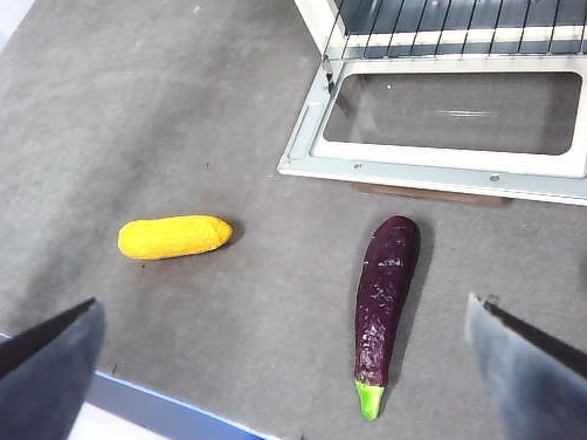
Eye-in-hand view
1. What's your best estimate of how long the untouched eggplant is? I need it in inches. Roughly is fine.
Estimated 6 in.
2. Would you say the untouched eggplant or the table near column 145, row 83 is farther from the camera?
The table is more distant.
